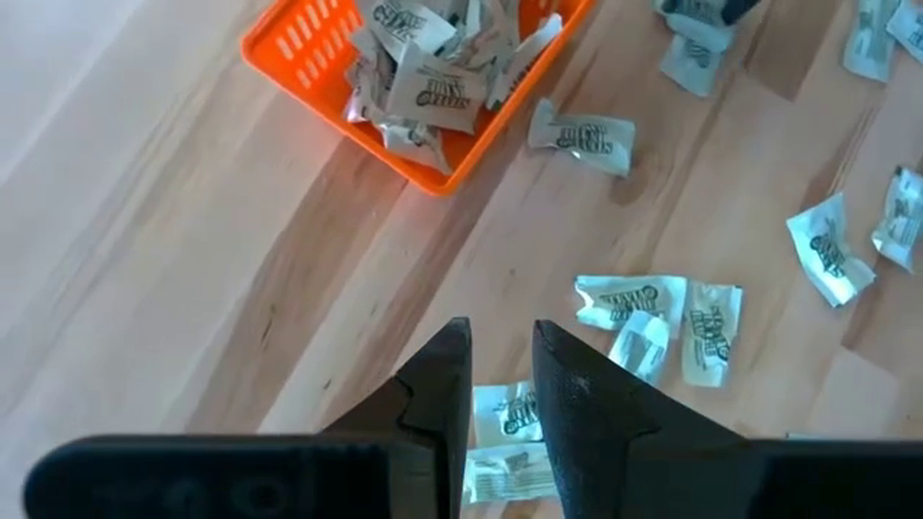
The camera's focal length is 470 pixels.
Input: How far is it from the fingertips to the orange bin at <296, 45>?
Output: The orange bin at <296, 45> is 0.194 m away.
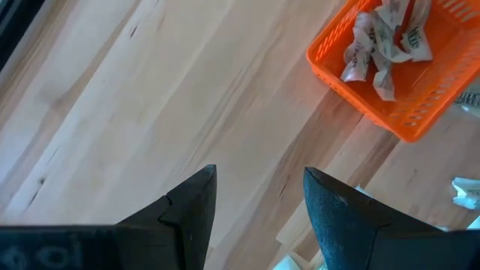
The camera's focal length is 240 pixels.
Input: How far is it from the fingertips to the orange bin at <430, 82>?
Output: The orange bin at <430, 82> is 0.214 m away.
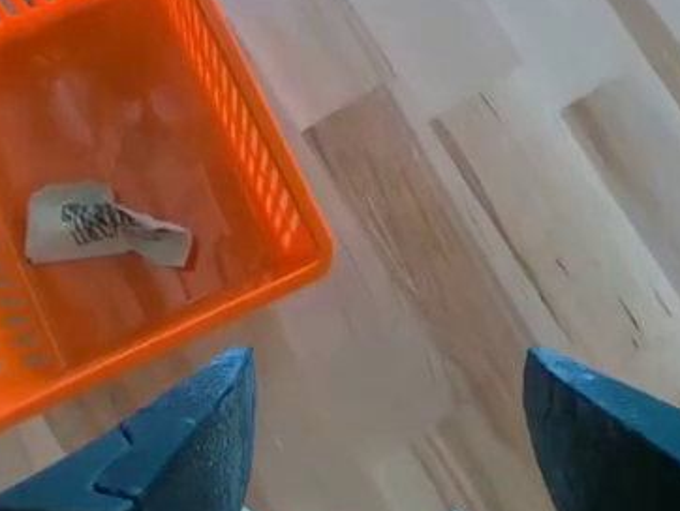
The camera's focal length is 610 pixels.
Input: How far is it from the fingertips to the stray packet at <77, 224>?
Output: The stray packet at <77, 224> is 0.152 m away.
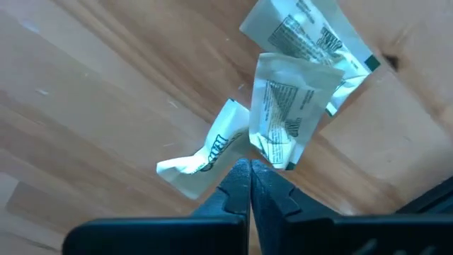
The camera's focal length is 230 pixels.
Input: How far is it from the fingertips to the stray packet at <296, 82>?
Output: The stray packet at <296, 82> is 0.044 m away.
